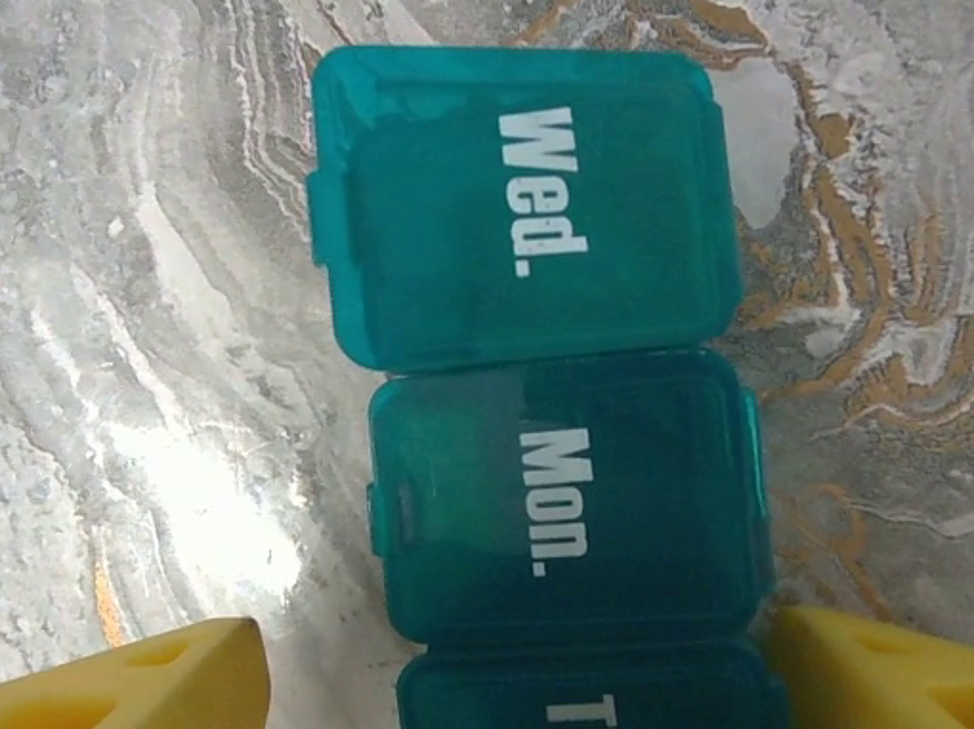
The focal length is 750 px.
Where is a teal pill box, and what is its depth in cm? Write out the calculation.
Location: (549, 348)
Edge pixels: (309, 218), (727, 178)
Size in the image = √((727 - 309)² + (218 - 178)²) = 420 px
True size ≈ 4.2 cm
Depth = focal length · true size / size in the image = 750 · 4.2 / 420 = 7.5 cm
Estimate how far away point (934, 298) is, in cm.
9.2
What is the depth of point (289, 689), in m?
0.106
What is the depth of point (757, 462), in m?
0.074
